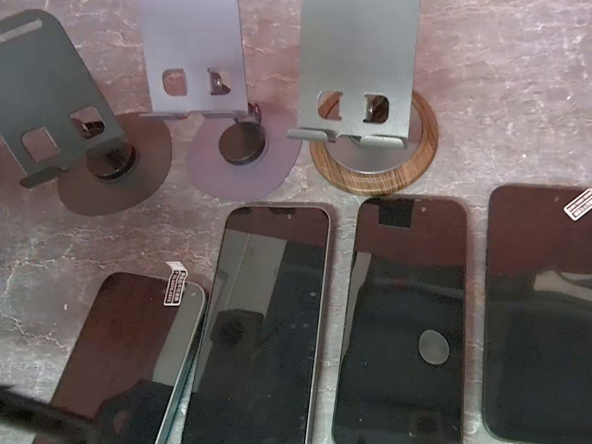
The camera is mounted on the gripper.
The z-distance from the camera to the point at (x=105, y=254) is 31.7 cm.
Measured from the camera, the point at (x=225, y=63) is 25.9 cm away.
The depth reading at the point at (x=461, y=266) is 23.5 cm.
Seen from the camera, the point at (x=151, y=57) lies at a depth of 27.2 cm.
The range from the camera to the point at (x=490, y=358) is 20.8 cm.
